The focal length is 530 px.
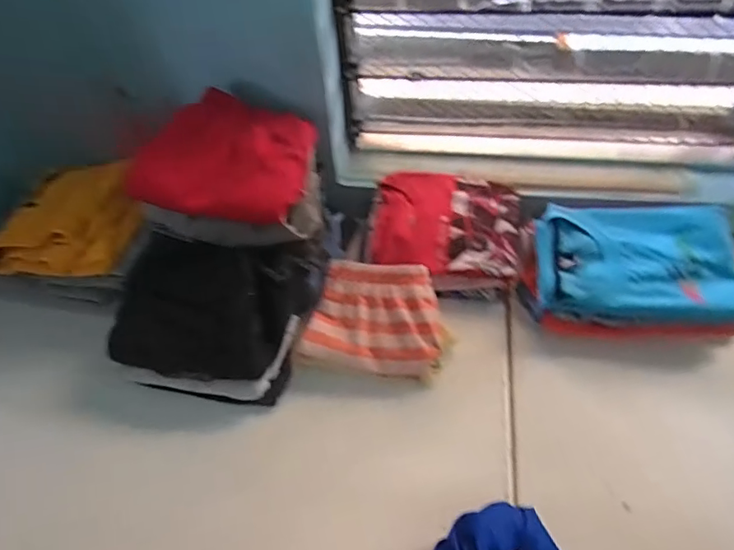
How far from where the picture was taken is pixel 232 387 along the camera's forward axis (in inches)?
25.17

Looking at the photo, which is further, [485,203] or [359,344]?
[485,203]

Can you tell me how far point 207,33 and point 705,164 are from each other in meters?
0.72

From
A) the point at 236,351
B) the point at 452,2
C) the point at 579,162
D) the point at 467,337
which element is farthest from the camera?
the point at 452,2

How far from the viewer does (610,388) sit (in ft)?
2.27

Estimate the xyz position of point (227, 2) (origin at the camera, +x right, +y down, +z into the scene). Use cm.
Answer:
(-16.6, -32.4, 63.0)

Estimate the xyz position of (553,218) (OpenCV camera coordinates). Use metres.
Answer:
(0.253, -0.076, 0.717)

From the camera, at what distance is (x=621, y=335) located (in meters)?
0.67

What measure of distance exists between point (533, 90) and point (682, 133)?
314 mm

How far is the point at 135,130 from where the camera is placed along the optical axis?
0.73 m

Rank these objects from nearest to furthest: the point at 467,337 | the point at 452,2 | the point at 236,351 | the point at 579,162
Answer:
the point at 236,351 < the point at 467,337 < the point at 579,162 < the point at 452,2

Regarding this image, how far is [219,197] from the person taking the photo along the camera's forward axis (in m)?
0.65

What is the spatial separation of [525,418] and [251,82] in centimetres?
58.0

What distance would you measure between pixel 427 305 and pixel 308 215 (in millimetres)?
189

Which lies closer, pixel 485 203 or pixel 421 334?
pixel 421 334

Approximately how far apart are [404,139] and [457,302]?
0.949 ft

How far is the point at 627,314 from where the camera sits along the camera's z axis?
2.171ft

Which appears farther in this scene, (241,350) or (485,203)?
(485,203)

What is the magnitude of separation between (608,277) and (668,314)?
0.269 feet

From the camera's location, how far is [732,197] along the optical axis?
78.0 cm

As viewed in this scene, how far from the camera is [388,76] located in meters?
0.81

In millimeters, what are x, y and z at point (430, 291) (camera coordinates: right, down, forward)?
(80, 20, 666)

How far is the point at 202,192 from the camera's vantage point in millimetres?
648
